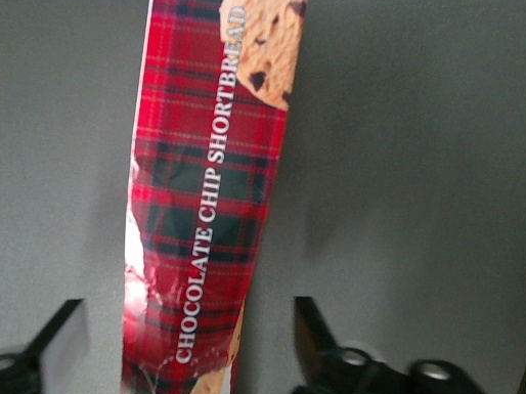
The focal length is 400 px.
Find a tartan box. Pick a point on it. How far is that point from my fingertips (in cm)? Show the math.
Where the fingertips would meet: at (186, 302), depth ≈ 16.3 cm
Tartan box: at (211, 190), depth ≈ 12.5 cm
Ahead = object depth - fingertip depth = 12.5 - 16.3 = -3.8 cm
Right of the fingertips ≈ 1.1 cm
Down from the fingertips ≈ -4.7 cm
Straight-line distance = √(ahead² + right² + down²) = √((-3.8)² + 1.1² + (-4.7)²) = 6.1 cm
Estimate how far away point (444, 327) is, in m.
0.192
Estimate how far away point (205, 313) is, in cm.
13.1
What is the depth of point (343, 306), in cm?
19.1
